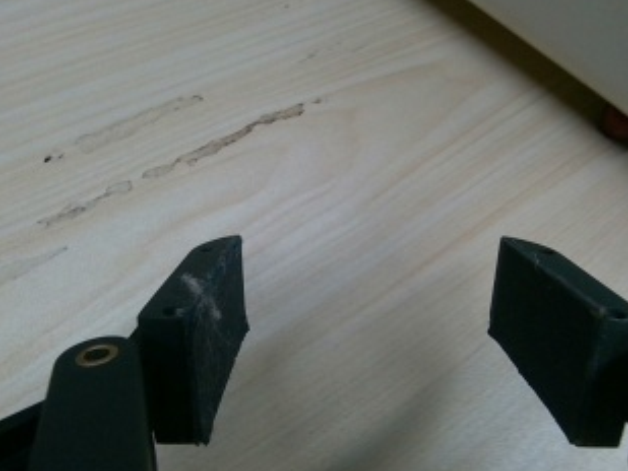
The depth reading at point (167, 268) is 5.1 inches.
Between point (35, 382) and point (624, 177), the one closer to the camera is point (35, 382).
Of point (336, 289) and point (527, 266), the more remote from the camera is point (336, 289).
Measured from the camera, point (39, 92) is 6.4 inches away.
